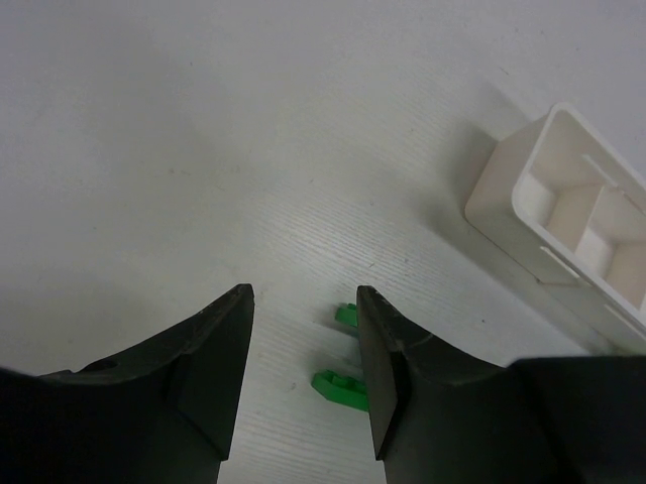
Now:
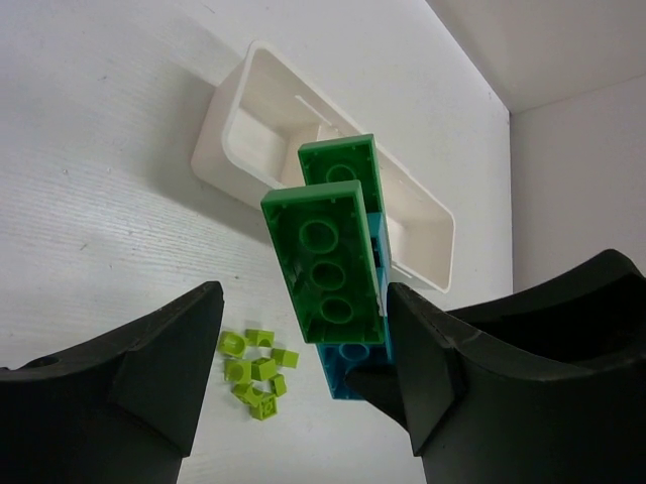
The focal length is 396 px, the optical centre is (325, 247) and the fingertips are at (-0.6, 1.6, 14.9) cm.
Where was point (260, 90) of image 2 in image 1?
[545, 147]
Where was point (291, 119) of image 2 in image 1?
[568, 176]
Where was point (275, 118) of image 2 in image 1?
[548, 173]
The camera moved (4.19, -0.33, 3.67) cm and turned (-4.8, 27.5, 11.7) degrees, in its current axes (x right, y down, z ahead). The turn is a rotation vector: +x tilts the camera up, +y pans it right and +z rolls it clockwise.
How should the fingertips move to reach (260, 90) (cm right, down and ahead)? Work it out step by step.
Same point in image 1: (545, 147)
Lens distortion: small
With the camera's turn undone = (545, 147) rotated by (4.8, -27.5, -11.7) degrees = (315, 104)
Disparity in x = 315 - 260 = 55 px
Pixels from centre = 315 - 325 = -10 px
Depth = (focal length * move right - pixels from centre * move ahead) / disparity = (396 * 4.19 - (-10) * 3.67) / 55 = (1659.24 - (-36.7)) / 55 = 1695.94 / 55 = 30.8 cm
Right of the camera: about -5.0 cm
Down from the camera: about -12.4 cm
Offset = (right, down, depth) - fingertips = (-5.0, -12.4, 30.8) - (-0.6, 1.6, 14.9) = (-4.4, -14.0, 15.9) cm
Between the fingers? no
